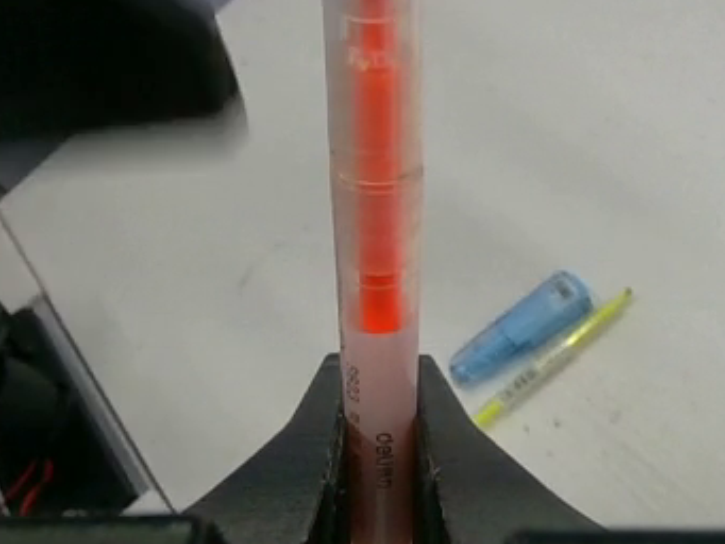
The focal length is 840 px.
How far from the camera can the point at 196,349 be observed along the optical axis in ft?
1.77

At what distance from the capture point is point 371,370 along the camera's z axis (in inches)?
4.10

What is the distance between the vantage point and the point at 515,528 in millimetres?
78

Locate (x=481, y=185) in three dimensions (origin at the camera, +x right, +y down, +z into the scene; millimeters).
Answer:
(74, -54, 518)

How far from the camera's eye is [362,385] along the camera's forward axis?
106mm

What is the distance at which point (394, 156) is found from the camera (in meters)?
0.09

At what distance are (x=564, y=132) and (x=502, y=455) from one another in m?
0.44

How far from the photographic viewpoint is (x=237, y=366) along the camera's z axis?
520 millimetres

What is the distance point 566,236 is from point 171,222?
0.29 metres

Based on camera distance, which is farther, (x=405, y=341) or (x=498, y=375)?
(x=498, y=375)

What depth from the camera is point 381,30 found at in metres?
0.08

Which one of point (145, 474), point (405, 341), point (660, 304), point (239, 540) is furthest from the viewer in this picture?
point (145, 474)

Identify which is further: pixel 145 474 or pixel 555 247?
pixel 145 474

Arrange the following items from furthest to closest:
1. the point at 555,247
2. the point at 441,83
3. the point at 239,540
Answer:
the point at 441,83 → the point at 555,247 → the point at 239,540

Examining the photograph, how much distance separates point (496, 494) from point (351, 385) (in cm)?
2.7

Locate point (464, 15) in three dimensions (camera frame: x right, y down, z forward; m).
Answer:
(0.074, -0.186, 0.603)

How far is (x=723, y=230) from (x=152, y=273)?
1.229 feet

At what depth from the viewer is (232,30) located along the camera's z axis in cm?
70.8

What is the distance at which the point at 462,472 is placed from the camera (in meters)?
0.09

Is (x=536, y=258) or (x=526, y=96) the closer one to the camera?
(x=536, y=258)

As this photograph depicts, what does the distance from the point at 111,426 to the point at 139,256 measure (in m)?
0.13

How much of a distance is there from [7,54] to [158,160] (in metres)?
0.60

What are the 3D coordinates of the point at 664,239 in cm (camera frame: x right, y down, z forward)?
(16.5, -1.8, 44.9)
